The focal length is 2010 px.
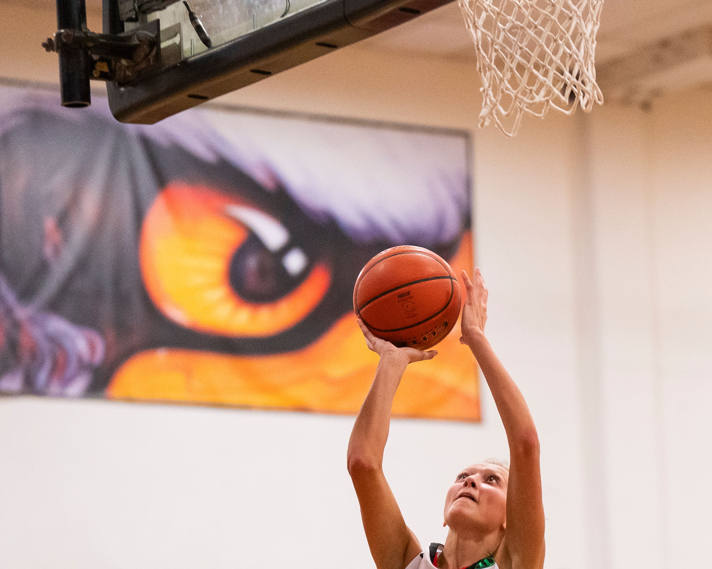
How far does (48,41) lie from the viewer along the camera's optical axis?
5.23 metres

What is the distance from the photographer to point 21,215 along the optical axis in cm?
984

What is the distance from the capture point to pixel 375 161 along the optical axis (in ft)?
37.8

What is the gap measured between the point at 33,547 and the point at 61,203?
1777mm

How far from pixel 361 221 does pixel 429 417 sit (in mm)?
1161

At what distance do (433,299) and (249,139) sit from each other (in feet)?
19.7

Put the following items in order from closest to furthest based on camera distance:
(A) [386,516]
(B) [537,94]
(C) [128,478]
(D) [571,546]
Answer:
(A) [386,516] < (B) [537,94] < (C) [128,478] < (D) [571,546]

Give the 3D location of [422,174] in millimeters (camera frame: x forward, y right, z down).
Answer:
(11664, 383, -636)

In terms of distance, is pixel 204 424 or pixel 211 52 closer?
pixel 211 52

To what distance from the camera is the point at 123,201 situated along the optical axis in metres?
10.3

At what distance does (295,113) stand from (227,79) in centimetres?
615

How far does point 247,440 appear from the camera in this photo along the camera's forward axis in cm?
1038

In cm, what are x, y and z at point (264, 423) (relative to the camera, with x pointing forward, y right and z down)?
(1049, -48, 72)

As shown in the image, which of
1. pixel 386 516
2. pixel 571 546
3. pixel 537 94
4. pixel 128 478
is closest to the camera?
pixel 386 516

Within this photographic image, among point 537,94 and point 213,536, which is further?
point 213,536

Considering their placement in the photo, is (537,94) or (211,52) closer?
(211,52)

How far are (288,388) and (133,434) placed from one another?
1.01 meters

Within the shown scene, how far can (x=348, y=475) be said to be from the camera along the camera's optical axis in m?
10.7

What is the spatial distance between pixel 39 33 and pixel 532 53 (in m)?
4.21

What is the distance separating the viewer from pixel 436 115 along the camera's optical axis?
12031 millimetres

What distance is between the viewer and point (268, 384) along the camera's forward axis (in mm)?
10562

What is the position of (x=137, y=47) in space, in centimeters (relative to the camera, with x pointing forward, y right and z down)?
(536, -58, -63)

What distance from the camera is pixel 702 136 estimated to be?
13297 millimetres
